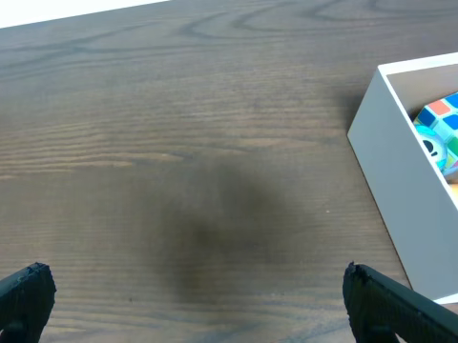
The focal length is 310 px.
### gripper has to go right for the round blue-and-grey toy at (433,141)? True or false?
true

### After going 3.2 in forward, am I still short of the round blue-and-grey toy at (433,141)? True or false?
true

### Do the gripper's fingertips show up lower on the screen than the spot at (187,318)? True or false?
false

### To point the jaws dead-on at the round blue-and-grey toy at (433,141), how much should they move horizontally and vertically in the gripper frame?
right 8.3 in, down 0.9 in

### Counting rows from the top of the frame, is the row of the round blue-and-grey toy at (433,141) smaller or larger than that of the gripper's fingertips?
smaller

